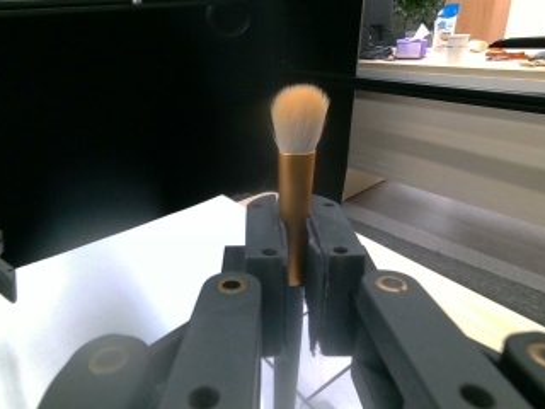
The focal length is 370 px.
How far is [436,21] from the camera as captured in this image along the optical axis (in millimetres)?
1706

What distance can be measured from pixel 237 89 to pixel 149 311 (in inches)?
46.94

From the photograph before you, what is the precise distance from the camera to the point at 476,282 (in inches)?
55.14

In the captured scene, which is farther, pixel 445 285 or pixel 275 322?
pixel 445 285

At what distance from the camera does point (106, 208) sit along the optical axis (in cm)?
125.6

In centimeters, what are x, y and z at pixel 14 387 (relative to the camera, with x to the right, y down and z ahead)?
(-22.4, 15.9, 31.1)

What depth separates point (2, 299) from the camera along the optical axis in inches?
16.43

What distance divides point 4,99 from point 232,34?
780 millimetres

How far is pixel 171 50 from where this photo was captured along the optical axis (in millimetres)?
1233

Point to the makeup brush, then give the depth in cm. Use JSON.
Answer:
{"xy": [295, 171], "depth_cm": 9.1}

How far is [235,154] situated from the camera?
1.534 meters

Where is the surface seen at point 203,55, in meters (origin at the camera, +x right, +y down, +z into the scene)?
(-0.248, -0.534, 1.313)

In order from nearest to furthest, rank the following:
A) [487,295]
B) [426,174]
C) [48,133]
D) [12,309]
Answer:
[12,309], [48,133], [487,295], [426,174]

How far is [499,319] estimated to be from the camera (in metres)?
0.380

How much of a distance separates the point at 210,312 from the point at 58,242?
133.5 centimetres

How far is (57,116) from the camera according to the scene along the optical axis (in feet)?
3.543

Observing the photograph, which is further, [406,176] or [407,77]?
[406,176]

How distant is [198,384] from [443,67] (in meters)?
1.465
